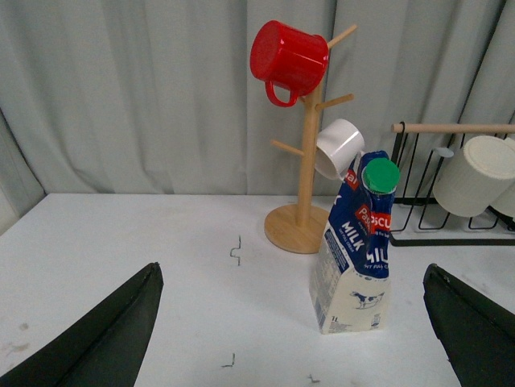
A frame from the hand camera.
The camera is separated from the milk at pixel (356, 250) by 32.2 cm.
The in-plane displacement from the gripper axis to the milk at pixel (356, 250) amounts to 9.0 cm right and 13.7 cm down.
